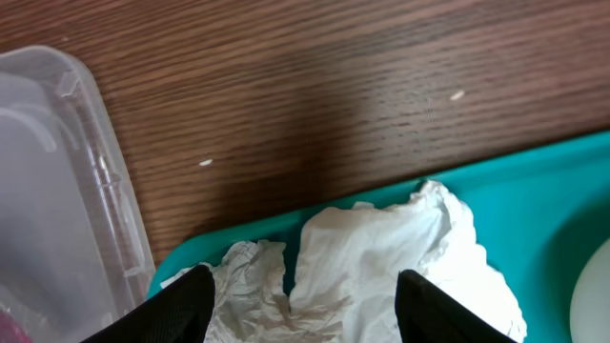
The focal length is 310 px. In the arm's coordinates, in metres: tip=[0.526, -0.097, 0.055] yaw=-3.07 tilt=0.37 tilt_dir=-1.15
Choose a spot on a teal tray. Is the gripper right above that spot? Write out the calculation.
Teal tray: pixel (552, 181)
Where the gripper would land: (313, 251)
Offset right in the picture ≈ 0.099 m
Offset up in the picture ≈ 0.026 m
Picture right, in the arm's axes = (cos(yaw), sin(yaw)) = (cos(-3.07), sin(-3.07)) = (-0.997, -0.072)
Picture up, in the arm's axes = (-sin(yaw), cos(yaw)) = (0.072, -0.997)
Move = offset right × picture right + offset up × picture up = 0.099 × (-0.997, -0.072) + 0.026 × (0.072, -0.997) = (-0.097, -0.033) m
New position = tip + move = (0.526, -0.097) + (-0.097, -0.033) = (0.429, -0.130) m
Distance to move = √((-0.097)² + (-0.033)²) = 0.102 m
Lined up (within 0.02 m)? 0.102 ≥ 0.02, so no
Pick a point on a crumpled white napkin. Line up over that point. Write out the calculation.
Crumpled white napkin: pixel (382, 249)
Where the gripper would land: (313, 251)
Offset right in the picture ≈ 0.027 m
Offset up in the picture ≈ 0.000 m
Picture right, in the arm's axes = (cos(yaw), sin(yaw)) = (cos(-3.07), sin(-3.07)) = (-0.997, -0.072)
Picture up, in the arm's axes = (-sin(yaw), cos(yaw)) = (0.072, -0.997)
Move = offset right × picture right + offset up × picture up = 0.027 × (-0.997, -0.072) + 0.000 × (0.072, -0.997) = (-0.027, -0.002) m
New position = tip + move = (0.526, -0.097) + (-0.027, -0.002) = (0.499, -0.099) m
Distance to move = √((-0.027)² + (-0.002)²) = 0.027 m
Already lined up (within 0.02 m)? 0.027 ≥ 0.02, so no
